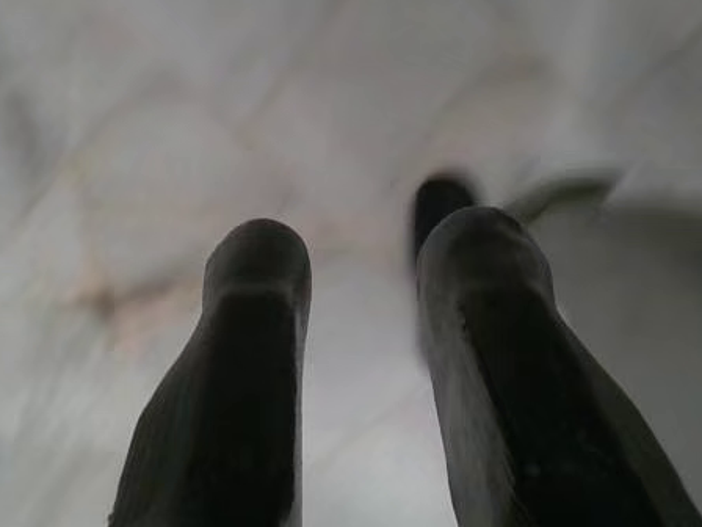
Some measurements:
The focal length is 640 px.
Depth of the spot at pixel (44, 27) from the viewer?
Maybe 23.0 inches.
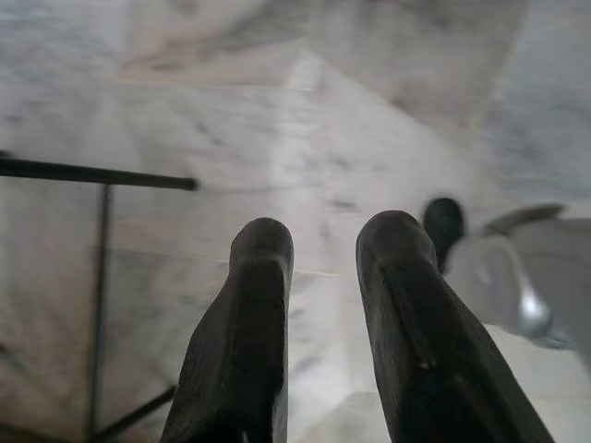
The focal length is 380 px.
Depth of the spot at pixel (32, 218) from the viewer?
Maybe 32.7 inches.
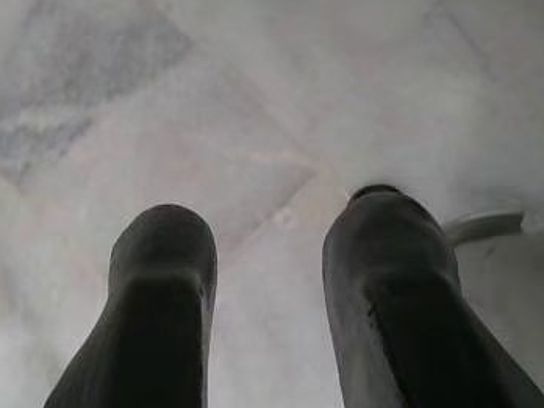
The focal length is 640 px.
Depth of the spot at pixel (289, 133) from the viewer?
Maybe 24.0 inches.
